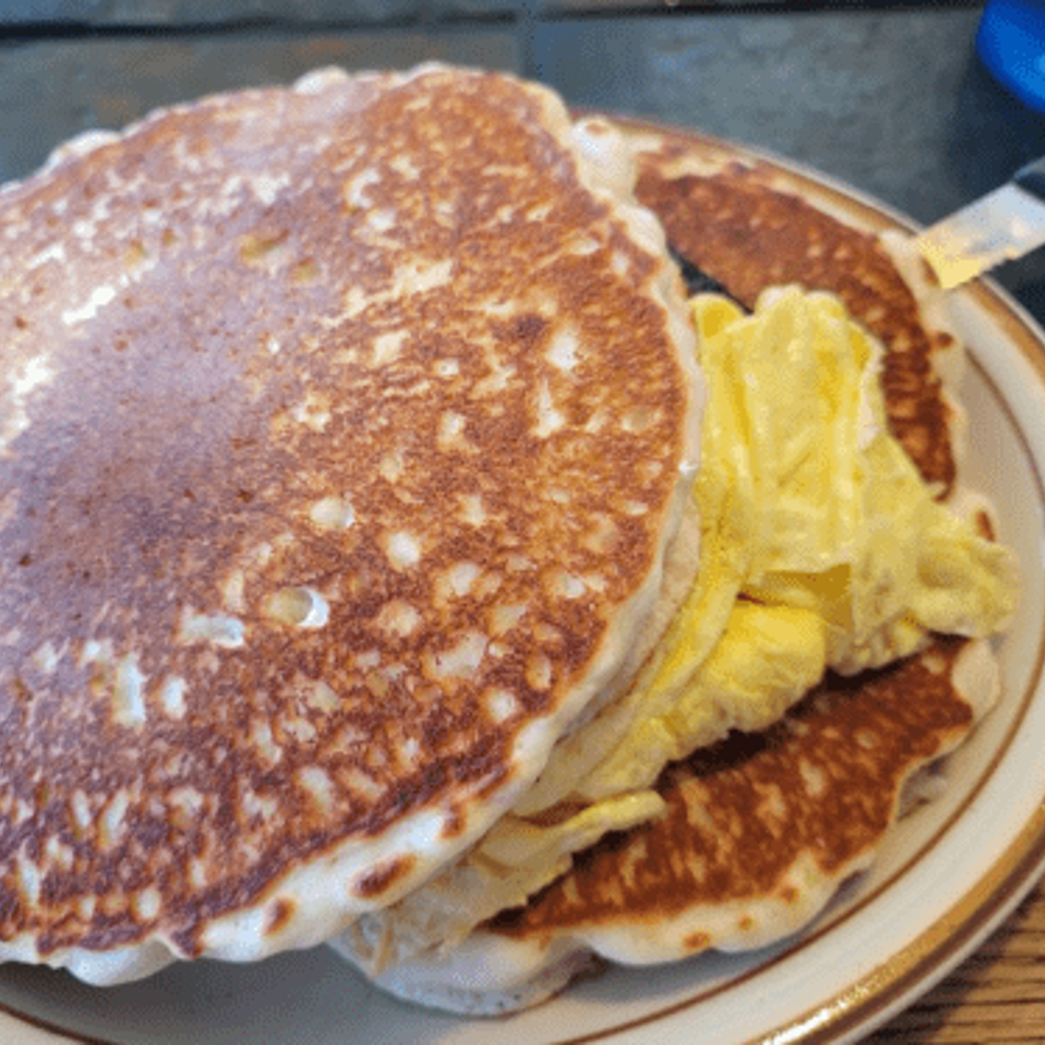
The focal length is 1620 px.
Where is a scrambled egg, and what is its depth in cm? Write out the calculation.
Pixel: (755, 590)
Edges: (398, 954), (878, 345)
Apparent size = √((878 − 398)² + (954 − 345)²) = 775 px
True size ≈ 16.8 cm
Depth = focal length × true size / apparent size = 1620 × 16.8 / 775 = 35.1 cm
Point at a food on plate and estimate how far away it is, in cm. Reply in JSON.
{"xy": [386, 554], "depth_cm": 32.4}
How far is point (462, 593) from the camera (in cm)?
31.8
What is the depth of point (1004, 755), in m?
0.342
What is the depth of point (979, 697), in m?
0.349
